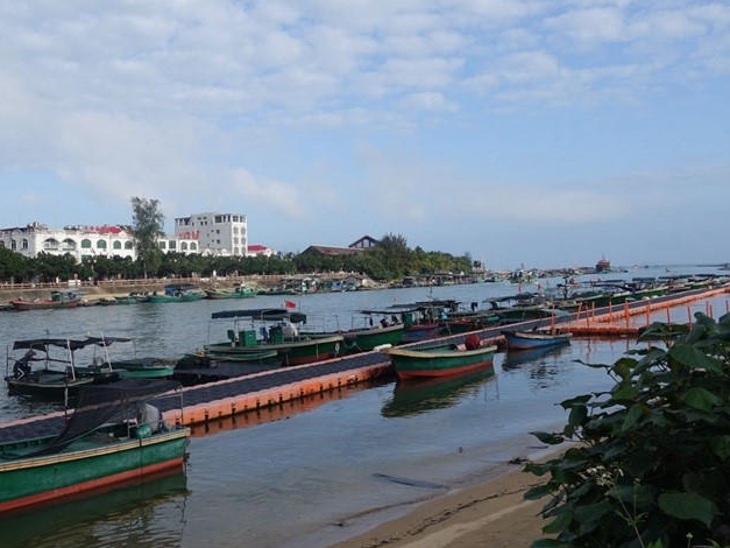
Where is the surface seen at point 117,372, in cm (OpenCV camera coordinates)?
(-860, 341, 2487)

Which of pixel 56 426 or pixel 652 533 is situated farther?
pixel 56 426

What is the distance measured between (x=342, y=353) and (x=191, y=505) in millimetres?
19674

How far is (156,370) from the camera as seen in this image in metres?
25.9

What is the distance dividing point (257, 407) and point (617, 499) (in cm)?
1820

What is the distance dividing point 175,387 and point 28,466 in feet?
16.5

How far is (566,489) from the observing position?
15.6ft

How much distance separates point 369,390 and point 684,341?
69.7 ft

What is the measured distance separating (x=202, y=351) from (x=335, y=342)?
621 cm

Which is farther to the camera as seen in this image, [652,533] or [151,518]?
[151,518]

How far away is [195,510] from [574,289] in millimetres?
71742

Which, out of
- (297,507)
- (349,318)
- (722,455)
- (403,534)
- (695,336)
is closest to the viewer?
(722,455)

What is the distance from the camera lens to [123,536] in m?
11.4

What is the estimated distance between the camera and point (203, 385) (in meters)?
23.0

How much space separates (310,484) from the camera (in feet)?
45.6

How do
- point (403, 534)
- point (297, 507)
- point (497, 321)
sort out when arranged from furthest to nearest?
point (497, 321) → point (297, 507) → point (403, 534)

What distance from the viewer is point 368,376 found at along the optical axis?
27.2 meters

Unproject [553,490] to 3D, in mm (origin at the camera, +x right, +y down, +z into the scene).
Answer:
(1197, 1377, 4740)

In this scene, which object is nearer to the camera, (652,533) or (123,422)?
(652,533)

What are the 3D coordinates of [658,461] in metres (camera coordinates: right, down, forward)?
(1.69, 1.08, 4.33)

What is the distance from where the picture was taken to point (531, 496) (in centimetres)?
485

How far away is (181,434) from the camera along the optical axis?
14.8m

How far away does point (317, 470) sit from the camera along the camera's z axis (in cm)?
1497
